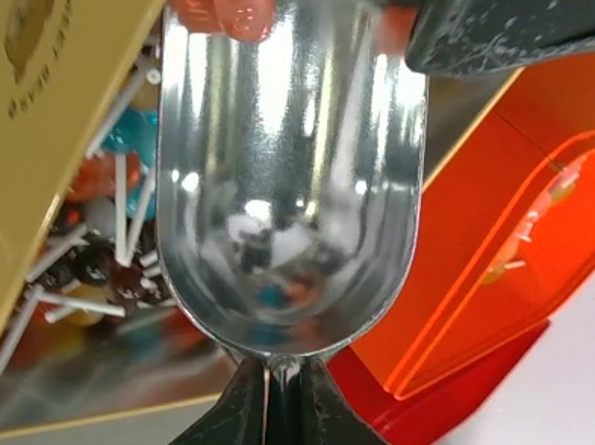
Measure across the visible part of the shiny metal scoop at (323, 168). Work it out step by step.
Real size ≈ 5.4 cm
Edge pixels: (159, 161), (419, 173)
Size in the image = √((419 − 159)² + (173 − 161)²) = 260 px
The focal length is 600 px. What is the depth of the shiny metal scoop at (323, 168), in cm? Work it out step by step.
Distance from the camera = focal length × real size / size in the image = 600 × 5.4 / 260 = 12.5 cm
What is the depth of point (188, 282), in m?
0.124
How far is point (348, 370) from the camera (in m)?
0.402
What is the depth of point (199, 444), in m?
0.091
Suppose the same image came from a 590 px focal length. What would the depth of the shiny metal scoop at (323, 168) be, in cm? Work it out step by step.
Distance from the camera = focal length × real size / size in the image = 590 × 5.4 / 260 = 12.3 cm
